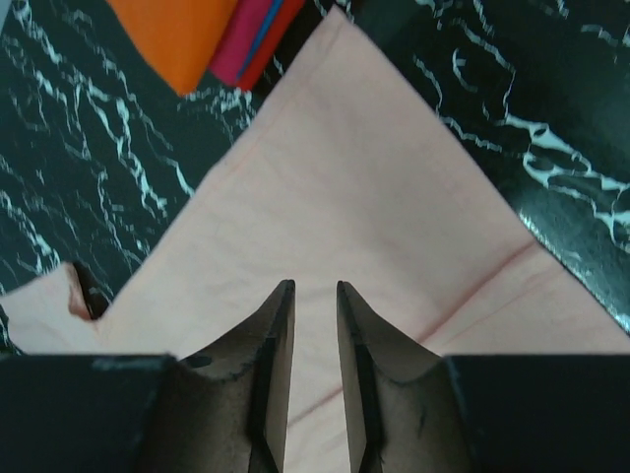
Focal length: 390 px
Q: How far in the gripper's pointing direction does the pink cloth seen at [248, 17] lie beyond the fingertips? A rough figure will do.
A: The pink cloth seen at [248, 17] is 18 cm ahead.
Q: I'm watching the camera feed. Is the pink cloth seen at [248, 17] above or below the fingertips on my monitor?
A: The pink cloth seen at [248, 17] appears above the fingertips in the image.
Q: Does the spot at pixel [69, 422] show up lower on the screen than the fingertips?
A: Yes.
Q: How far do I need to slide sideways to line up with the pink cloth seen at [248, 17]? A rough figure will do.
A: Maybe 4 cm left.
